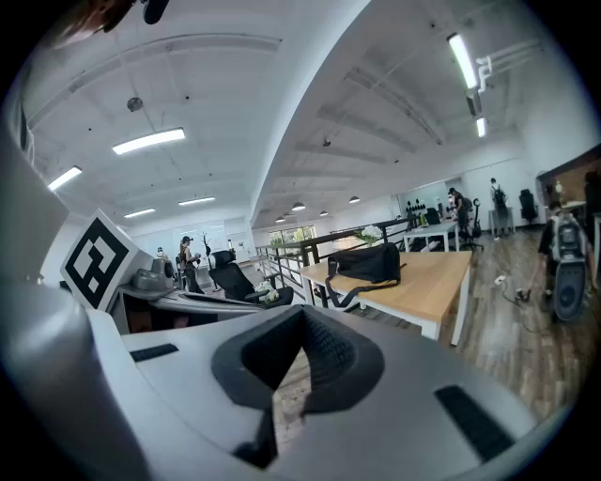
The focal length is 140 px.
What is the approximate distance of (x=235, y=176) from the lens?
421.7 centimetres

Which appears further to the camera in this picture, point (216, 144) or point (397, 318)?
point (216, 144)

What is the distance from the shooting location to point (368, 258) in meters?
0.731

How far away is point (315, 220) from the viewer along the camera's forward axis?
635.4cm

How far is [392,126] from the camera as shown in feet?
9.679

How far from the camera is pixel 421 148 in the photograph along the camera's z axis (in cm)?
395.3

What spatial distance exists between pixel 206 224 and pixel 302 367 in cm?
509.2

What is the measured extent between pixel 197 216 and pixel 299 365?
528.0 cm

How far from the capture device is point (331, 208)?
21.475 feet

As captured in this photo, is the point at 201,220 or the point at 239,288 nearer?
the point at 239,288

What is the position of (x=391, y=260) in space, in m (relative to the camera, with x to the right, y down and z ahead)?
(0.430, 0.118, 0.613)

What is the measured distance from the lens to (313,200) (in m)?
6.608

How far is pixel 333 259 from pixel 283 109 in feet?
5.052

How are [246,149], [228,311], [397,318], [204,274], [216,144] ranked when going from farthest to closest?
[204,274] > [246,149] > [216,144] > [397,318] > [228,311]

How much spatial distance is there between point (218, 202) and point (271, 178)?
11.407 ft

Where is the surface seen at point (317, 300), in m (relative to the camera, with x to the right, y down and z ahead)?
(0.211, 0.852, 1.782)

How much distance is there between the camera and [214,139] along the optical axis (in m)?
2.527

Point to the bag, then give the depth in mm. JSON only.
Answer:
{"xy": [367, 263], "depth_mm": 716}
